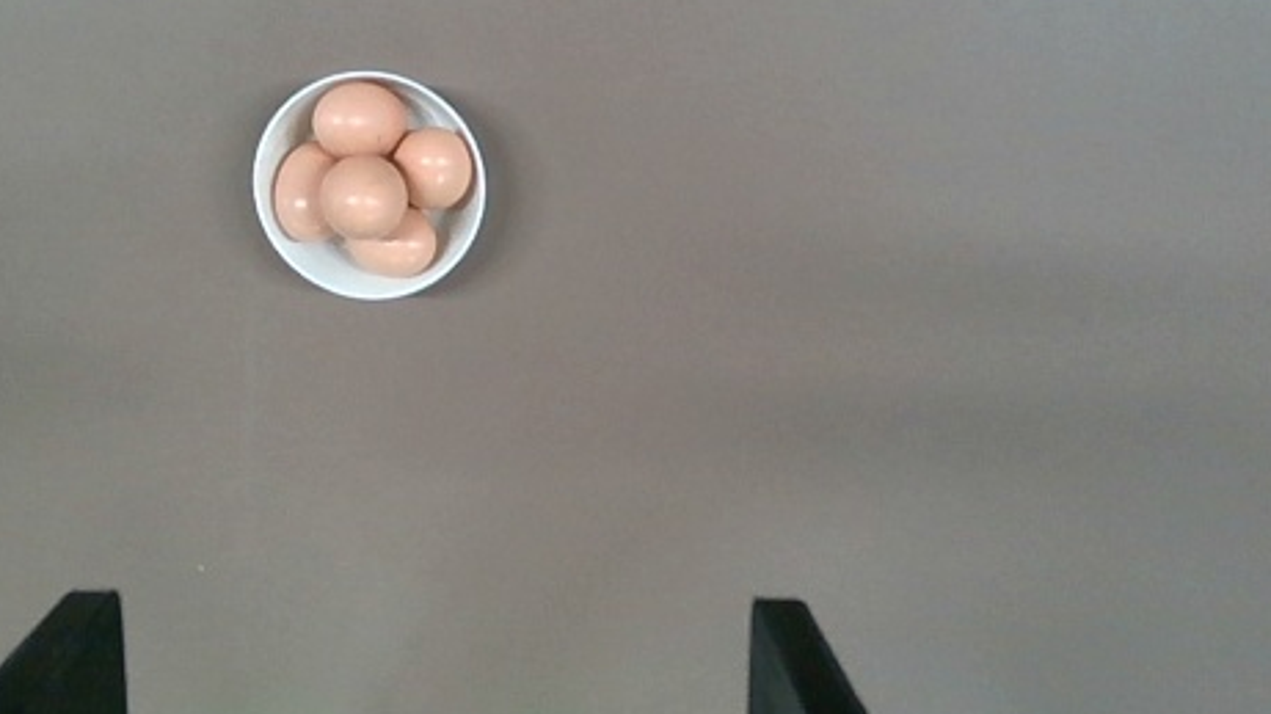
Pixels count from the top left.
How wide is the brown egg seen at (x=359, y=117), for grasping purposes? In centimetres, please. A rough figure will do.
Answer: around 5 centimetres
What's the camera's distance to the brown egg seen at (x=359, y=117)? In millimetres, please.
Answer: around 532 millimetres
